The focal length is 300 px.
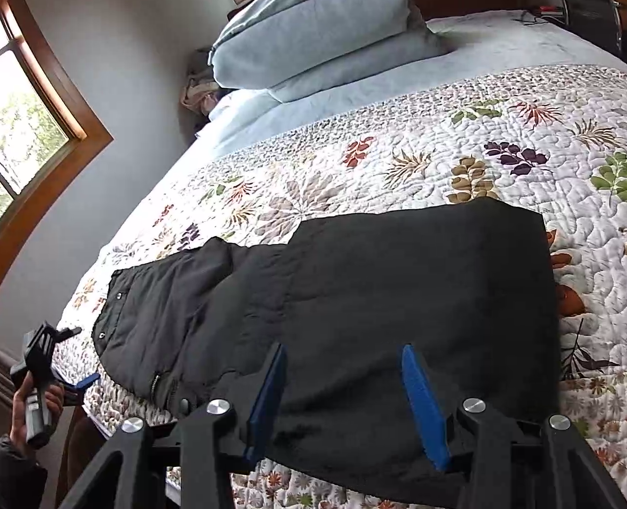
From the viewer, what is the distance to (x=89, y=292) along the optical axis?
0.692m

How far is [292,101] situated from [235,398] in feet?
3.610

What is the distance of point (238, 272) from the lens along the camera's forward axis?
0.369 metres

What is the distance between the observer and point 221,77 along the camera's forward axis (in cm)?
91.6

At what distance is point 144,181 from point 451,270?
1.944 meters

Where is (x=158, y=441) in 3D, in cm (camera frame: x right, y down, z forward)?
(-4.7, 5.3, 6.7)

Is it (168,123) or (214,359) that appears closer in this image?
(214,359)

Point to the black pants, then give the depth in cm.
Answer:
[393, 310], 19.0 cm

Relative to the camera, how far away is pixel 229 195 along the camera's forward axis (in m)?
0.668

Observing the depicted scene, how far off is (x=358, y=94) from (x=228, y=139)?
516 millimetres

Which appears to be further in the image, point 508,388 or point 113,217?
point 113,217

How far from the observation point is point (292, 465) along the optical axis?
0.544 feet

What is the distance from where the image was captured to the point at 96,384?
1.359ft

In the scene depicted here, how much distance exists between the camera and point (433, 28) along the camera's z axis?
1.008 meters

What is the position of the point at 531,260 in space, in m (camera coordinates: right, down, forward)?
(0.151, 0.002, 0.170)

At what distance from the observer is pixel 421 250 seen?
8.21 inches

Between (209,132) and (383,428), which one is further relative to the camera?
(209,132)

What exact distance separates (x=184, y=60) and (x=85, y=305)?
2.125 m
